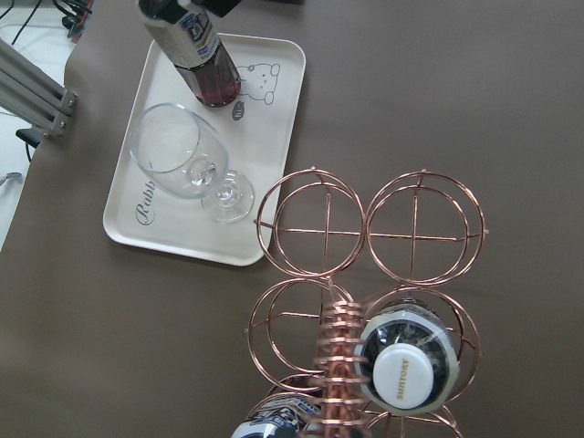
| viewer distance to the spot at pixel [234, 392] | 48 centimeters |
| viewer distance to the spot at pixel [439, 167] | 50 centimeters |
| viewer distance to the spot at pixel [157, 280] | 52 centimeters |
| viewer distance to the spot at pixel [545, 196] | 48 centimeters |
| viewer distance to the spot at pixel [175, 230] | 53 centimeters |
